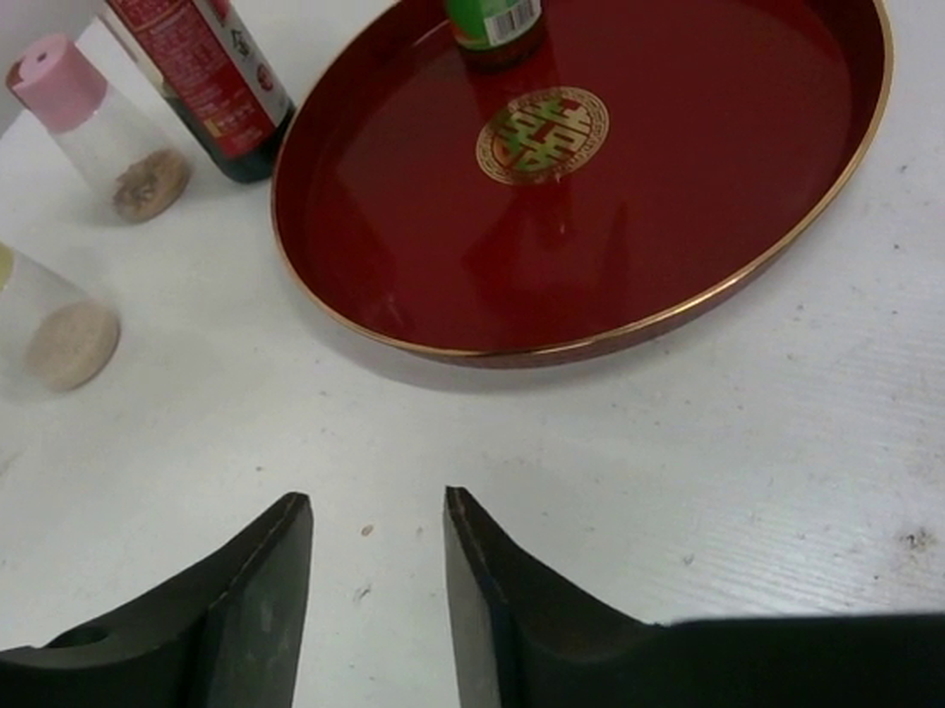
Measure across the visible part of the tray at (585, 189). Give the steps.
Actual span ≈ 28.0 cm
Edge pixels: (271, 183), (846, 183)
Span in the image = 846 − 271 = 575 px
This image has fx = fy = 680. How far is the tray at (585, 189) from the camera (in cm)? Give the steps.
Distance = focal length × actual span / span in the image = 680 × 28.0 / 575 = 33.1 cm
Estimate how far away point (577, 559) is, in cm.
25.7
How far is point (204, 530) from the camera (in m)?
0.33
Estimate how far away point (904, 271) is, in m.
0.26
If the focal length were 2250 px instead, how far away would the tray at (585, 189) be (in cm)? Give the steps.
Distance = focal length × actual span / span in the image = 2250 × 28.0 / 575 = 109.6 cm
